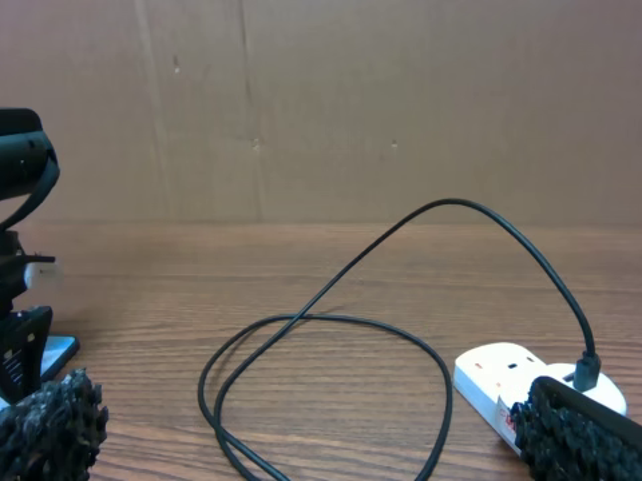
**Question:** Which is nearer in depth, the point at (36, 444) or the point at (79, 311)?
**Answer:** the point at (36, 444)

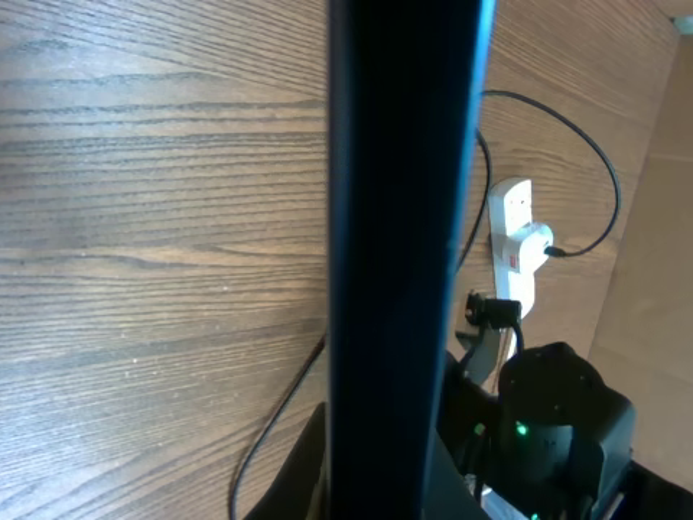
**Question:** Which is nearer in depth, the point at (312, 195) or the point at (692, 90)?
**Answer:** the point at (312, 195)

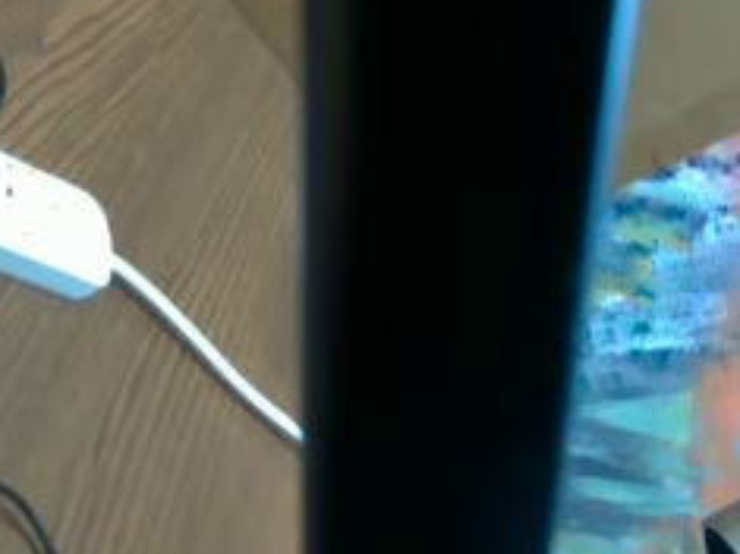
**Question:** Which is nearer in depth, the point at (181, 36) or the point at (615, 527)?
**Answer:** the point at (181, 36)

